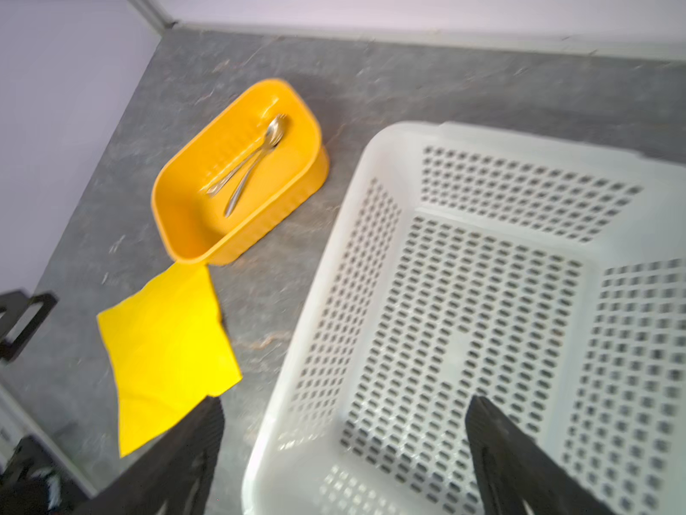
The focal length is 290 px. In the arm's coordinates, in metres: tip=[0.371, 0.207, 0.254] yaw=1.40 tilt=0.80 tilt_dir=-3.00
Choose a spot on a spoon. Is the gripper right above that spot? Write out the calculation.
Spoon: pixel (275, 133)
Spot straight below the gripper: (407, 359)
Offset right in the image ≈ -0.176 m
Offset up in the image ≈ 0.299 m
Image right, in the arm's axes = (cos(yaw), sin(yaw)) = (cos(1.40), sin(1.40)) = (0.170, 0.985)
Image up, in the arm's axes = (-sin(yaw), cos(yaw)) = (-0.985, 0.170)
Move = offset right × image right + offset up × image up = -0.176 × (0.170, 0.985) + 0.299 × (-0.985, 0.170) = (-0.324, -0.123) m
Goal = tip + move = (0.371, 0.207) + (-0.324, -0.123) = (0.047, 0.084) m
Distance to move = √((-0.324)² + (-0.123)²) = 0.347 m
Lined up (within 0.02 m)? 0.347 ≥ 0.02, so no
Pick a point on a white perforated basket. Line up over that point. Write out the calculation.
White perforated basket: pixel (532, 272)
Spot straight below the gripper: (407, 359)
Offset right in the image ≈ 0.134 m
Offset up in the image ≈ 0.083 m
Image right, in the arm's axes = (cos(yaw), sin(yaw)) = (cos(1.40), sin(1.40)) = (0.170, 0.985)
Image up, in the arm's axes = (-sin(yaw), cos(yaw)) = (-0.985, 0.170)
Move = offset right × image right + offset up × image up = 0.134 × (0.170, 0.985) + 0.083 × (-0.985, 0.170) = (-0.059, 0.146) m
Goal = tip + move = (0.371, 0.207) + (-0.059, 0.146) = (0.312, 0.353) m
Distance to move = √((-0.059)² + 0.146²) = 0.157 m
Lined up before the move (within 0.02 m)? 0.157 ≥ 0.02, so no
